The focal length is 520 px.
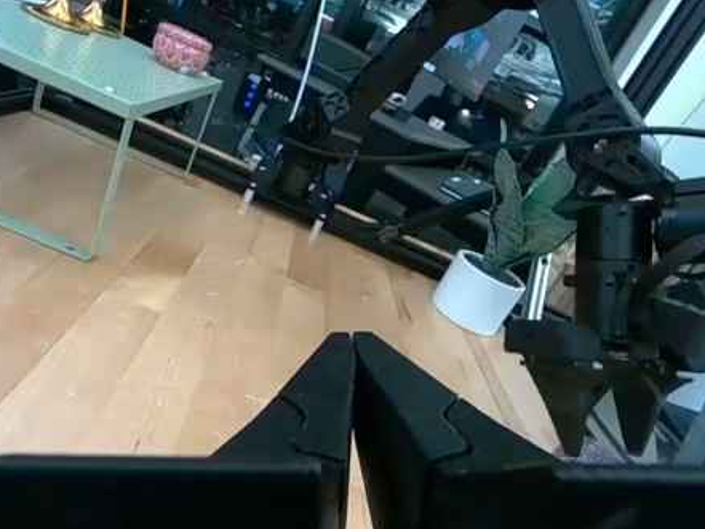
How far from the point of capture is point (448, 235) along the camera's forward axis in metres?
0.875

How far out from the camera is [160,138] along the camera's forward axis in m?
0.715

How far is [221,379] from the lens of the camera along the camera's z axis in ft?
1.178

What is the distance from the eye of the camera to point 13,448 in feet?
0.776

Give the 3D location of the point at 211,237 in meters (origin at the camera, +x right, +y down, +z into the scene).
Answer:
(-0.156, -0.030, 0.558)

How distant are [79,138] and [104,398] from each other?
46.4 centimetres

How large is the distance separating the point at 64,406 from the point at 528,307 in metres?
0.555

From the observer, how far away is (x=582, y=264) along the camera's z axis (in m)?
0.448

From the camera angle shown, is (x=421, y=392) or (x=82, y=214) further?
(x=82, y=214)

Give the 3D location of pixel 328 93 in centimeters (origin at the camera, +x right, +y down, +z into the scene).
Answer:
(-3.3, -22.4, 67.9)

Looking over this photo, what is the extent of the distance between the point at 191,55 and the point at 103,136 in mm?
211

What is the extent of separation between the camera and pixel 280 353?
16.60 inches

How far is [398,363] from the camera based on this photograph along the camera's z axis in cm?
8.9

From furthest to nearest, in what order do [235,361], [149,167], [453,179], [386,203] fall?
[453,179]
[386,203]
[149,167]
[235,361]

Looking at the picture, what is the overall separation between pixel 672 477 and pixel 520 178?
26.72 inches

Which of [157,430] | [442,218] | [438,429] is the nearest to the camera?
[438,429]

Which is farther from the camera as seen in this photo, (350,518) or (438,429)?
(350,518)

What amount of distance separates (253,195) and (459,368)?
1.188ft

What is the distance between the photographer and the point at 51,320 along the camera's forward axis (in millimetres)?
325

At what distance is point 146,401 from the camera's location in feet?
1.000

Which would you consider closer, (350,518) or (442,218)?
(350,518)

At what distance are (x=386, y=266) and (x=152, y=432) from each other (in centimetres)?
49.8

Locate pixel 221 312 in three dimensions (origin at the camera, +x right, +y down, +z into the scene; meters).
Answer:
(-0.113, 0.041, 0.435)
